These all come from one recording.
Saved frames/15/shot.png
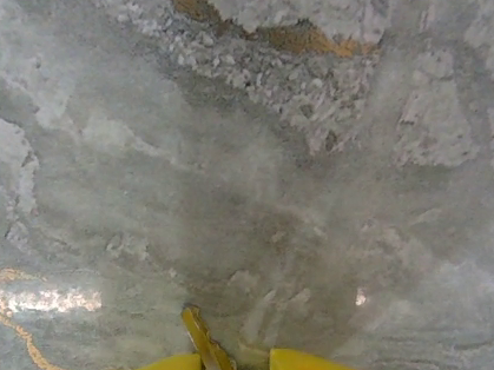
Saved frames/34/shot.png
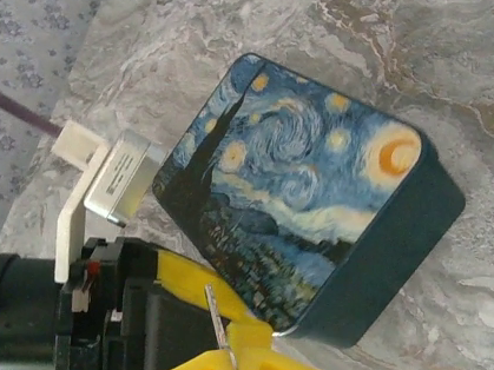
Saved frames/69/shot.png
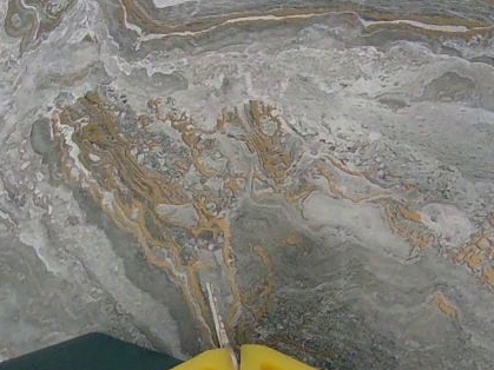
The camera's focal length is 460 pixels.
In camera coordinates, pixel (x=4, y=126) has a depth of 18.7 cm.
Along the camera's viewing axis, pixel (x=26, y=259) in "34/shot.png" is 22.6 cm out.
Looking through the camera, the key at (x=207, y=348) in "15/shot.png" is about 8.9 cm away.
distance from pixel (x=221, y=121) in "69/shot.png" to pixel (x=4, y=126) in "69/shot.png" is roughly 9.2 cm
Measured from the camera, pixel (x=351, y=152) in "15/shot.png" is 8.1 cm away.
